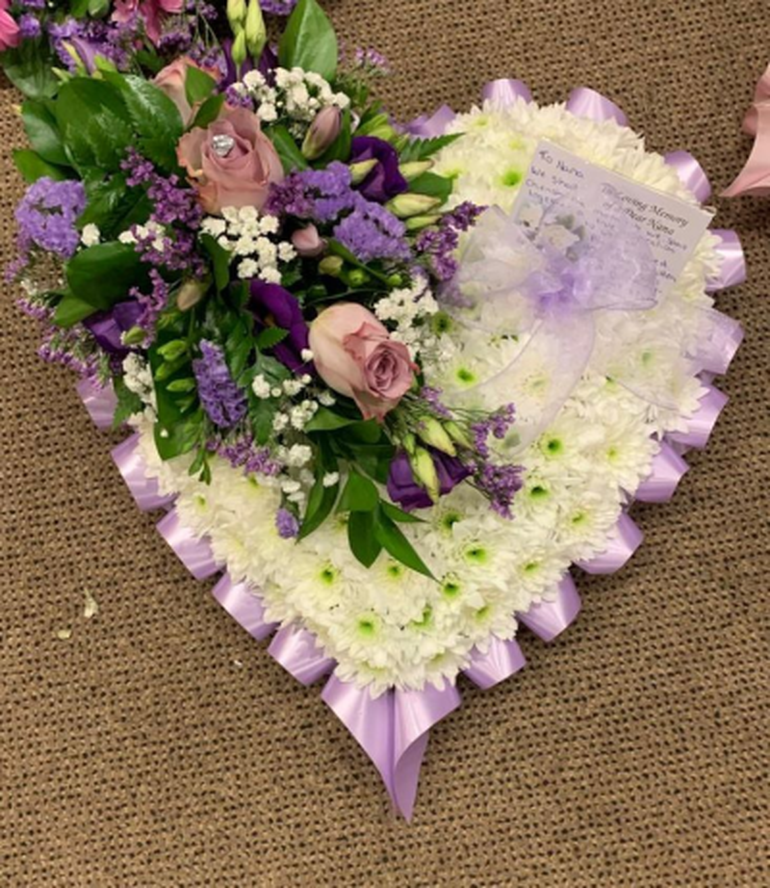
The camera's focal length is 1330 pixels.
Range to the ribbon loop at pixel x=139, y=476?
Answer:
The ribbon loop at pixel x=139, y=476 sits about 79.6cm away.
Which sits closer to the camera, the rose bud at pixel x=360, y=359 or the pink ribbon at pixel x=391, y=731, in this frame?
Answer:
the rose bud
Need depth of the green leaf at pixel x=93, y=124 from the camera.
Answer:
The green leaf at pixel x=93, y=124 sits about 63.8cm away.
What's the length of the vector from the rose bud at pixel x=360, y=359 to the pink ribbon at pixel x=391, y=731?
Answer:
Best guess: 27.2cm.
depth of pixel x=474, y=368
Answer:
I'd estimate 74.0cm.
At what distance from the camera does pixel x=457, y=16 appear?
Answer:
I'd say 84.6cm.
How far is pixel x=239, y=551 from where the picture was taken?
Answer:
Around 76.2cm.
